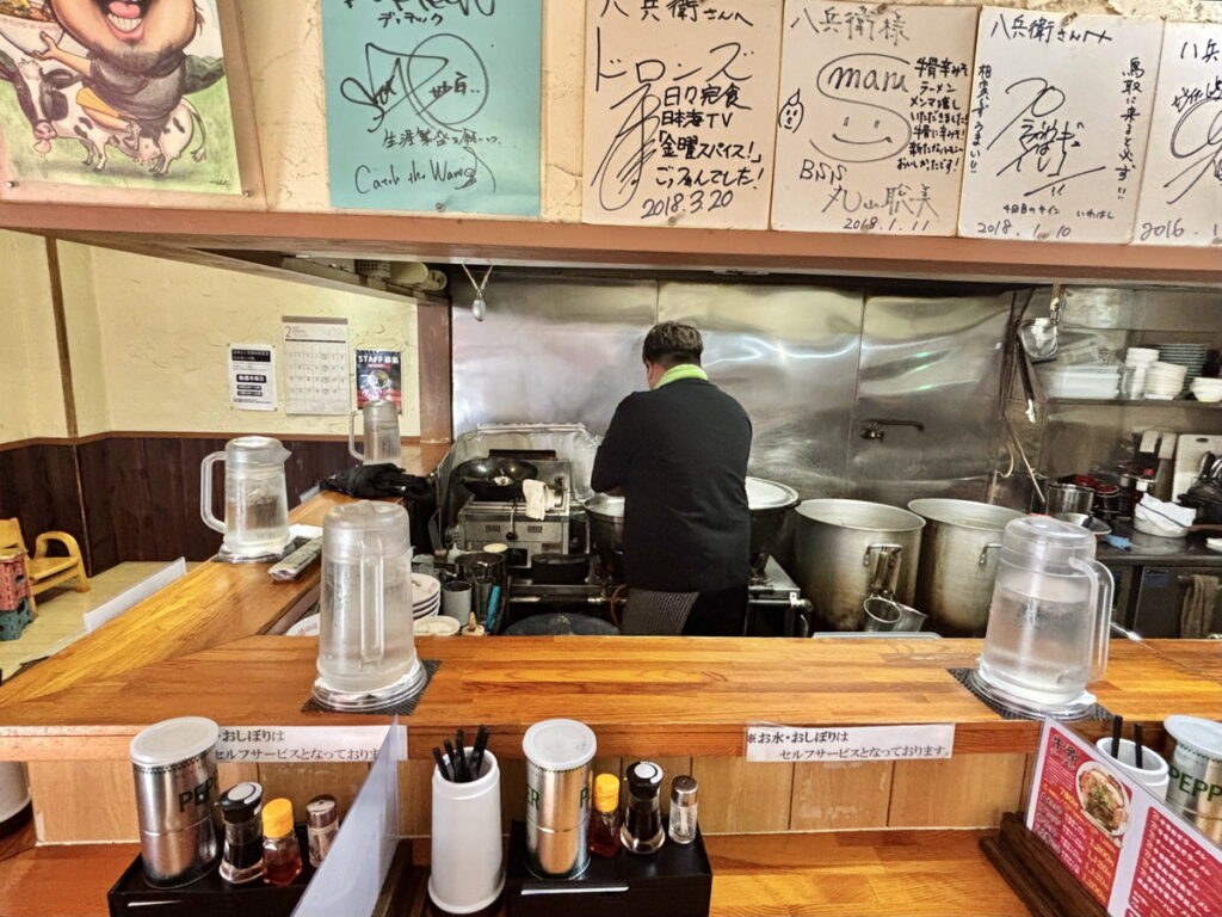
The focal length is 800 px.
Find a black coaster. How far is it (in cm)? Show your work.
Position in the image: (1013, 715)
Opposite edges: (948, 670), (1115, 718)
Span in the image = sqrt((1115 - 948)^2 + (718 - 670)^2) = 174 px
Physical span: about 20.2 cm
Distance from the camera = focal length * physical span / span in the image = 800 * 20.2 / 174 = 92.9 cm
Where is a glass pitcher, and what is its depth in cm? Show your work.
Position in the image: (365, 608)
Opposite edges: (365, 706), (368, 500)
Span in the image = sqrt((368 - 365)^2 + (706 - 500)^2) = 206 px
Physical span: about 23.1 cm
Distance from the camera = focal length * physical span / span in the image = 800 * 23.1 / 206 = 89.7 cm
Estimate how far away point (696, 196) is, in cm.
93.2
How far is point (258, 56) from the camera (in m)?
0.899
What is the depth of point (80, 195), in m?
0.899
